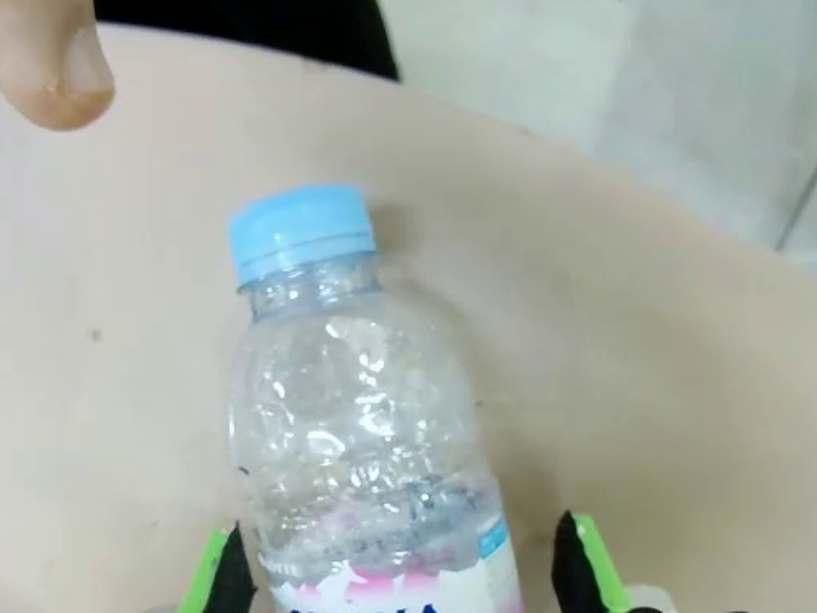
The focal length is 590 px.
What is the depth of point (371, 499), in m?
0.11
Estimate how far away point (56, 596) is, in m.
0.18
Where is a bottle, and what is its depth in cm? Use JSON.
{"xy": [373, 490], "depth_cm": 11.5}
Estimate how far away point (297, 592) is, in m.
0.12
